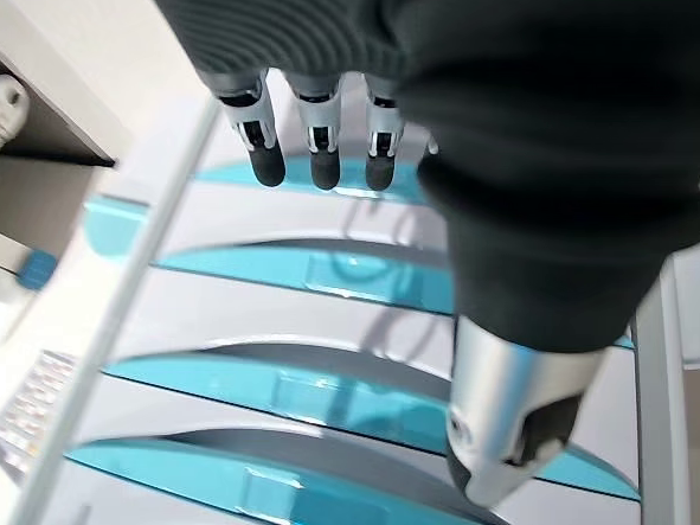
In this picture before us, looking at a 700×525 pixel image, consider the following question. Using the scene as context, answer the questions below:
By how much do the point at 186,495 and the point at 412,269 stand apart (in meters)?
0.226

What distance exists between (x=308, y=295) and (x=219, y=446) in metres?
0.126

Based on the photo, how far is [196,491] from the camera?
0.764 ft

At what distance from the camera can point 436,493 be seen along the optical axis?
0.703ft

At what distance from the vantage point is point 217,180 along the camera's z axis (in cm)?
37.6

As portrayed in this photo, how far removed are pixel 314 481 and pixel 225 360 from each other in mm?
111

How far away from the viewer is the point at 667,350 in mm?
241

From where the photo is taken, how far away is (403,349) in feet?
0.854

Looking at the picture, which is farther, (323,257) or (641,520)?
(323,257)

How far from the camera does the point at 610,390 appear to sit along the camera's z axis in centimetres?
23.7

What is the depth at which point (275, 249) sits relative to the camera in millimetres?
321

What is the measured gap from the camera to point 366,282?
0.290 m

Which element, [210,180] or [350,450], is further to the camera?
[210,180]

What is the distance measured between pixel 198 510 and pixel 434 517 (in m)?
0.150

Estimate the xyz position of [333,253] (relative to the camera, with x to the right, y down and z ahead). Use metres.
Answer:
(-0.015, -0.008, 0.308)

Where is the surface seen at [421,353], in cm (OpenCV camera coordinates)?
(5.0, 6.5, 25.7)

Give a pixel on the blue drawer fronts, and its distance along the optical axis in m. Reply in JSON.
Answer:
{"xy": [322, 276], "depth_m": 0.298}
